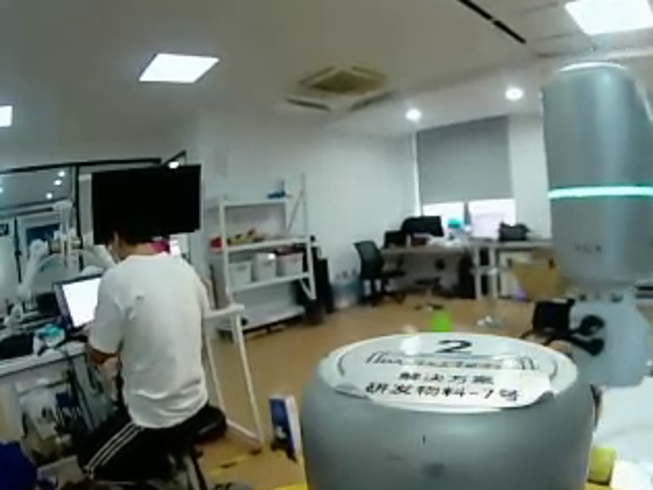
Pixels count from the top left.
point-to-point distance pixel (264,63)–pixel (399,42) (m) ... 1.21
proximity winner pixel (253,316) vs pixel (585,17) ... pixel (585,17)
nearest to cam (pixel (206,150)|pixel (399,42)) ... pixel (399,42)
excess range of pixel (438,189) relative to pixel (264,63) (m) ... 2.04
